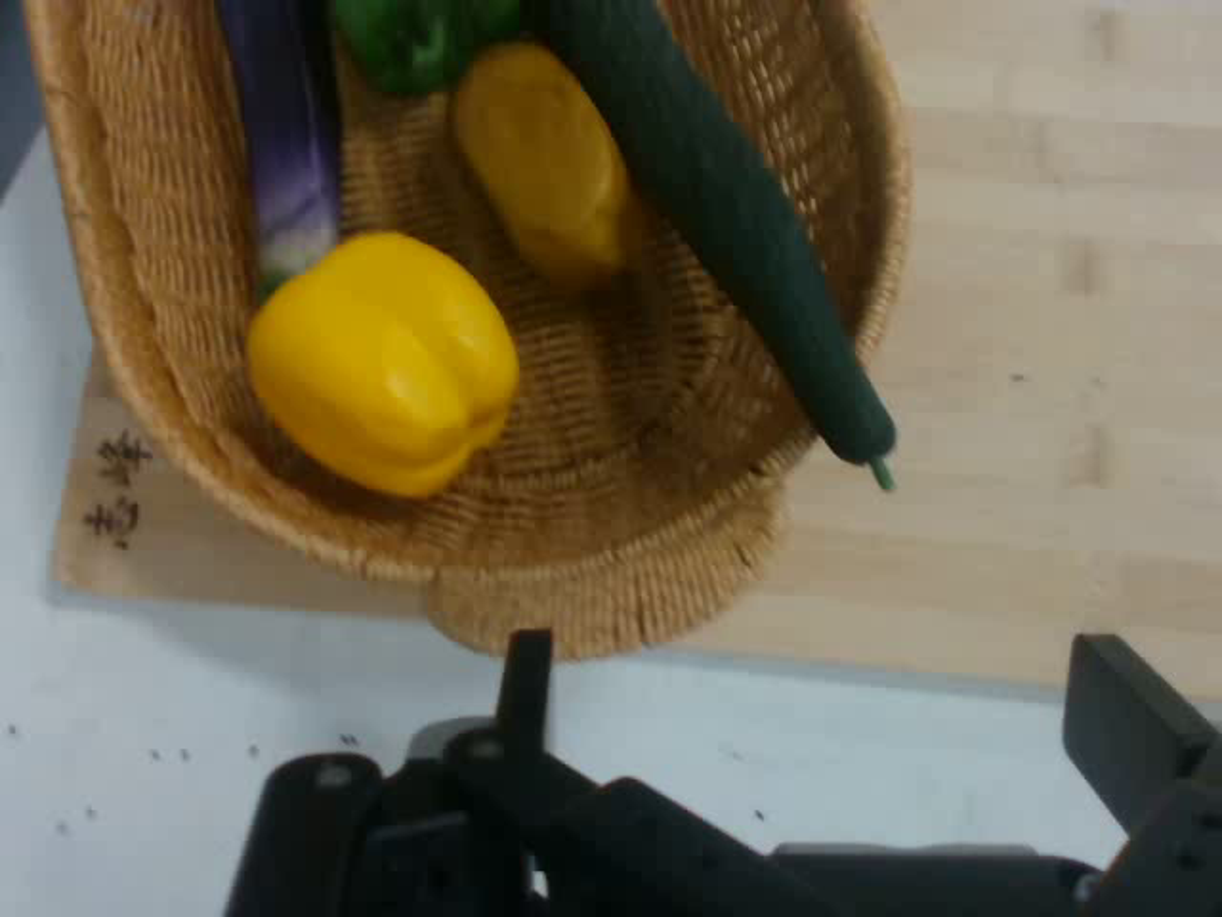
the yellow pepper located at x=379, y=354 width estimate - 0.08 m
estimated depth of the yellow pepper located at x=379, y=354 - 0.35 m
